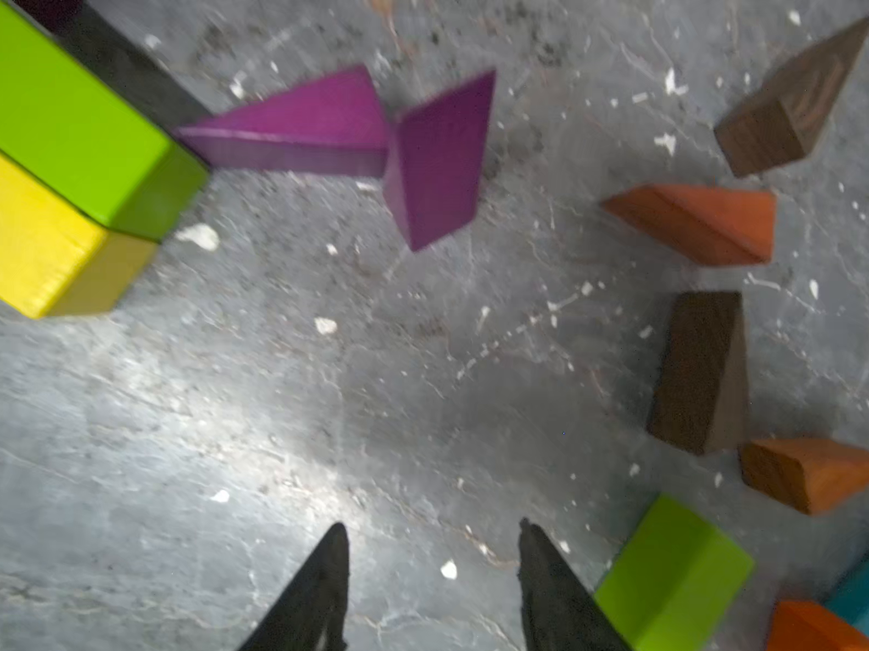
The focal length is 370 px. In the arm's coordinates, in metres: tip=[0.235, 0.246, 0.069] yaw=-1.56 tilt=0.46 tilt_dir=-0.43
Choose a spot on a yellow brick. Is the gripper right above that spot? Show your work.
Yellow brick: at (11, 234)
Spot straight below the gripper: (413, 453)
Gap right in the image: about -0.109 m
Gap up in the image: about 0.072 m
Image right, in the arm's axes = (cos(yaw), sin(yaw)) = (cos(-1.56), sin(-1.56)) = (0.011, -1.000)
Image up, in the arm's axes = (-sin(yaw), cos(yaw)) = (1.000, 0.011)
Move = gap right * image right + gap up * image up = -0.109 * (0.011, -1.000) + 0.072 * (1.000, 0.011) = (0.071, 0.110) m
Goal = tip + move = (0.235, 0.246) + (0.071, 0.110) = (0.306, 0.356) m
Distance to move = sqrt(0.071^2 + 0.110^2) = 0.131 m
Lined up (within 0.02 m)? 0.131 >= 0.02, so no
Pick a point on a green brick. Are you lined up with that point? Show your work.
Green brick: at (11, 85)
Spot straight below the gripper: (413, 453)
Gap right in the image: about -0.107 m
Gap up in the image: about 0.107 m
Image right, in the arm's axes = (cos(yaw), sin(yaw)) = (cos(-1.56), sin(-1.56)) = (0.011, -1.000)
Image up, in the arm's axes = (-sin(yaw), cos(yaw)) = (1.000, 0.011)
Move = gap right * image right + gap up * image up = -0.107 * (0.011, -1.000) + 0.107 * (1.000, 0.011) = (0.106, 0.108) m
Goal = tip + move = (0.235, 0.246) + (0.106, 0.108) = (0.341, 0.354) m
Distance to move = sqrt(0.106^2 + 0.108^2) = 0.151 m
Lined up (within 0.02 m)? 0.151 >= 0.02, so no
